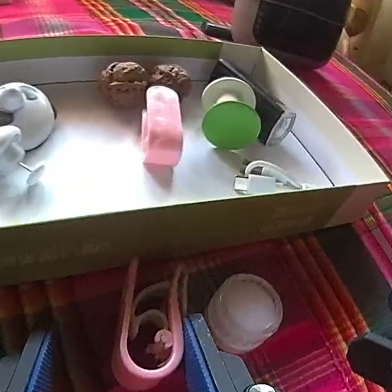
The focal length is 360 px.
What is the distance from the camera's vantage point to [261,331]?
0.408ft

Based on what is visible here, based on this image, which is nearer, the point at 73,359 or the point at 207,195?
the point at 73,359

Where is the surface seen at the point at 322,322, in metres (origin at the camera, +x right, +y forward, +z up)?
(0.061, 0.155, -0.056)

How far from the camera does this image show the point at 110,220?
115 millimetres

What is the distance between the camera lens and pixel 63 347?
0.11 m

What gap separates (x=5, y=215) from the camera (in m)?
0.14

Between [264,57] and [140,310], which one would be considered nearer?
[140,310]

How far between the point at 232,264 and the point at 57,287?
0.252 ft

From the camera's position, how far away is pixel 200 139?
215 millimetres

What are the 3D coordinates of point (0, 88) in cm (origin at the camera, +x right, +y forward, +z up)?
(-9.8, 16.3, 5.9)

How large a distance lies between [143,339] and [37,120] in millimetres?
118

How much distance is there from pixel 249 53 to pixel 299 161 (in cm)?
9.7

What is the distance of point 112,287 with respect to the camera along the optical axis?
13.5 centimetres

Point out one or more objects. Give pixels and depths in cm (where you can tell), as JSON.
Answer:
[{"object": "white cap", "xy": [243, 313], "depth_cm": 12.6}, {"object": "panda toy", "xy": [16, 113], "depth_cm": 16.0}, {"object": "box", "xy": [24, 253], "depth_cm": 10.9}, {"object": "green spool", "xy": [228, 117], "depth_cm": 20.0}, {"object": "white cable", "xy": [264, 179]}, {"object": "pink clip", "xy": [149, 332], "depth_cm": 12.6}]

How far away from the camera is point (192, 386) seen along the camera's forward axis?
9.4 centimetres

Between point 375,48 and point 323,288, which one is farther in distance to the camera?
point 375,48

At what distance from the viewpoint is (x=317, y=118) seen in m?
0.23

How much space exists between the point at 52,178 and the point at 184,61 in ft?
0.45
